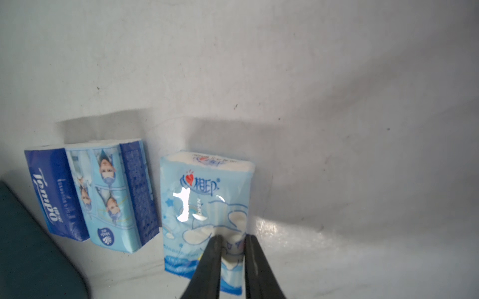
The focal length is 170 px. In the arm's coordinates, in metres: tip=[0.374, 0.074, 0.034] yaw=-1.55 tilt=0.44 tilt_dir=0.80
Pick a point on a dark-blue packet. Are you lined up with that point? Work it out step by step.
Dark-blue packet: pixel (51, 192)
Where the gripper would land: (233, 244)
Offset right in the image ~ -0.148 m
Offset up in the image ~ 0.013 m
Image right, in the arm's axes = (cos(yaw), sin(yaw)) = (cos(-1.55), sin(-1.55)) = (0.021, -1.000)
Image up, in the arm's axes = (-sin(yaw), cos(yaw)) = (1.000, 0.021)
Move = offset right * image right + offset up * image up = -0.148 * (0.021, -1.000) + 0.013 * (1.000, 0.021) = (0.010, 0.148) m
New position = tip + move = (0.374, 0.074) + (0.010, 0.148) = (0.384, 0.222) m
Distance to move = sqrt(0.010**2 + 0.148**2) = 0.148 m
Lined up (within 0.02 m)? 0.148 >= 0.02, so no
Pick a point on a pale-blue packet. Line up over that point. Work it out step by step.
Pale-blue packet: pixel (205, 197)
Where the gripper would land: (233, 244)
Offset right in the image ~ -0.012 m
Offset up in the image ~ 0.029 m
Image right, in the arm's axes = (cos(yaw), sin(yaw)) = (cos(-1.55), sin(-1.55)) = (0.021, -1.000)
Image up, in the arm's axes = (-sin(yaw), cos(yaw)) = (1.000, 0.021)
Move = offset right * image right + offset up * image up = -0.012 * (0.021, -1.000) + 0.029 * (1.000, 0.021) = (0.029, 0.013) m
New position = tip + move = (0.374, 0.074) + (0.029, 0.013) = (0.403, 0.087) m
Distance to move = sqrt(0.029**2 + 0.013**2) = 0.032 m
Lined up before moving (within 0.02 m)? 0.032 >= 0.02, so no
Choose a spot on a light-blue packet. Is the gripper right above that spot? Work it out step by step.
Light-blue packet: pixel (108, 197)
Where the gripper would land: (233, 244)
Offset right in the image ~ -0.085 m
Offset up in the image ~ 0.018 m
Image right, in the arm's axes = (cos(yaw), sin(yaw)) = (cos(-1.55), sin(-1.55)) = (0.021, -1.000)
Image up, in the arm's axes = (-sin(yaw), cos(yaw)) = (1.000, 0.021)
Move = offset right * image right + offset up * image up = -0.085 * (0.021, -1.000) + 0.018 * (1.000, 0.021) = (0.016, 0.085) m
New position = tip + move = (0.374, 0.074) + (0.016, 0.085) = (0.390, 0.159) m
Distance to move = sqrt(0.016**2 + 0.085**2) = 0.086 m
Lined up (within 0.02 m)? 0.086 >= 0.02, so no
